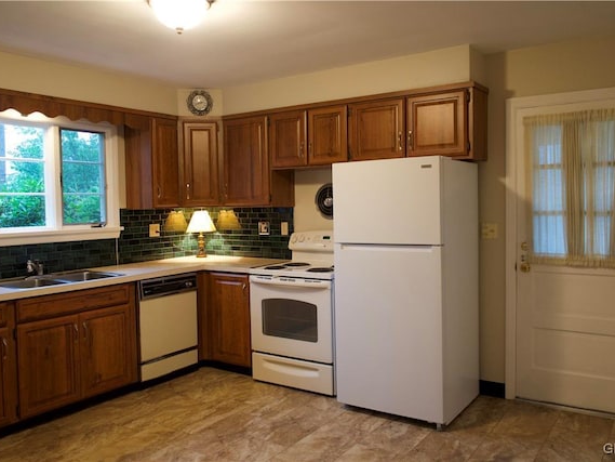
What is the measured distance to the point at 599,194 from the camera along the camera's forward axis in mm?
3403

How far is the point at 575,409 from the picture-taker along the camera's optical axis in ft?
11.6

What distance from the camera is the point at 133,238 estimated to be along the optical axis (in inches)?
178

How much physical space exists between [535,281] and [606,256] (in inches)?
17.8

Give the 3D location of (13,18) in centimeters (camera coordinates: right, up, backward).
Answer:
(-153, 110, -285)

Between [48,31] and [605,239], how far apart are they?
3.49 metres

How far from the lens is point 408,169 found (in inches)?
127

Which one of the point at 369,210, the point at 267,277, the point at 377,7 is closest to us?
the point at 377,7

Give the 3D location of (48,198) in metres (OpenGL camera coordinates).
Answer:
(-1.90, 0.24, -4.01)

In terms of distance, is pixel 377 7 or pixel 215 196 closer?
pixel 377 7

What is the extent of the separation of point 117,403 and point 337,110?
2.54m

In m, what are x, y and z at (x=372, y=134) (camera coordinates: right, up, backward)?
(0.45, 0.67, -3.84)

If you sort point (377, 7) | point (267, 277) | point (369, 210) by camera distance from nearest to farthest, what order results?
point (377, 7)
point (369, 210)
point (267, 277)

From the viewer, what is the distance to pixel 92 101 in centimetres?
396

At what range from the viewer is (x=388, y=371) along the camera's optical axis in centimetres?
338

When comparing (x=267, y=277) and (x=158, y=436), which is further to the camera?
(x=267, y=277)

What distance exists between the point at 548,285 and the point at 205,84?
2987mm

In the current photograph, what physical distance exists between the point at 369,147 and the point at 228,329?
175cm

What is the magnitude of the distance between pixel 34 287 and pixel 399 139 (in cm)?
262

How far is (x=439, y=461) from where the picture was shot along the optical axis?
2.87 meters

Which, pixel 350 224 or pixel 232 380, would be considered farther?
pixel 232 380

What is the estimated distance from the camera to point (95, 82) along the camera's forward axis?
13.1ft

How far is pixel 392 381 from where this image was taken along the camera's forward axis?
3.37m
